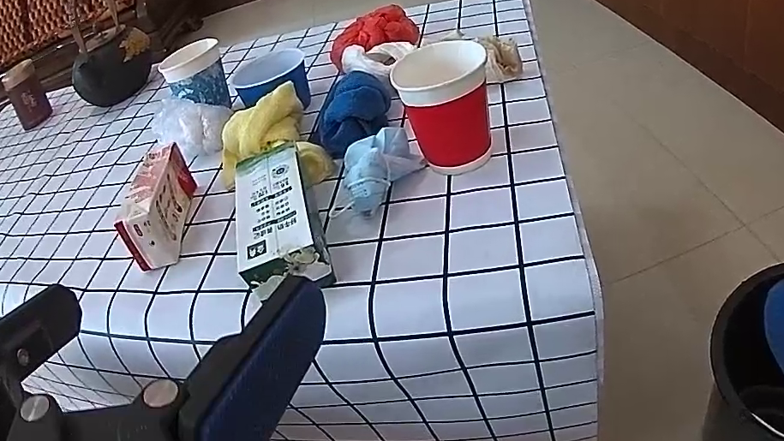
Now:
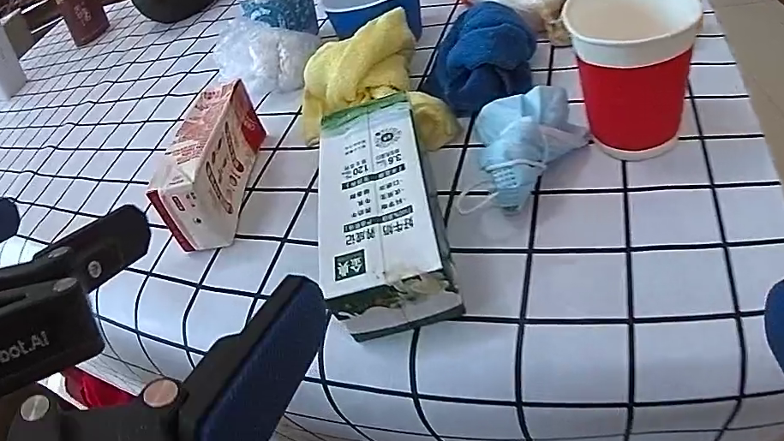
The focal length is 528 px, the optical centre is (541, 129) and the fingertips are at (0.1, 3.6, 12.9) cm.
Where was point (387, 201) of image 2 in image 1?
[280, 210]
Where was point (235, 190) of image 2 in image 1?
[177, 225]
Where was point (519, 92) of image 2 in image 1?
[373, 134]
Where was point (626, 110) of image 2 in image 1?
[440, 137]
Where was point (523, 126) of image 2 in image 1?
[371, 154]
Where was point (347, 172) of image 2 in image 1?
[254, 196]
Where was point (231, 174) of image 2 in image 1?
[174, 213]
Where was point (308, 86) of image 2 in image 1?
[226, 146]
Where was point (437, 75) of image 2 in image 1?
[318, 130]
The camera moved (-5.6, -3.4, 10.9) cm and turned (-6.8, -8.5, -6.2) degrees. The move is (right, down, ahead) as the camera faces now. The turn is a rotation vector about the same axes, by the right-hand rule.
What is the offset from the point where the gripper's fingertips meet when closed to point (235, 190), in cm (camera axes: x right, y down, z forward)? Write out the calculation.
Same point in image 1: (177, 225)
Lens distortion: too large to triangulate
Depth ≈ 28.1 cm
Right of the camera ≈ -18.7 cm
Down from the camera ≈ 3.7 cm
Offset = (right, down, depth) - fingertips = (-18.7, 3.7, 28.1) - (0.1, 3.6, 12.9) = (-18.8, 0.1, 15.2) cm
Between the fingers? no
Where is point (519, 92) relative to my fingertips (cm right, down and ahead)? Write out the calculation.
Same point in image 1: (373, 134)
Lens distortion: too large to triangulate
Depth ≈ 33.2 cm
Right of the camera = (x - centre x) × depth / focal length = (519 - 541) × 33.2 / 528 = -1.4 cm
Down from the camera = (y - centre y) × depth / focal length = (92 - 129) × 33.2 / 528 = -2.3 cm
Offset = (right, down, depth) - fingertips = (-1.4, -2.3, 33.2) - (0.1, 3.6, 12.9) = (-1.5, -5.9, 20.3) cm
Between the fingers? no
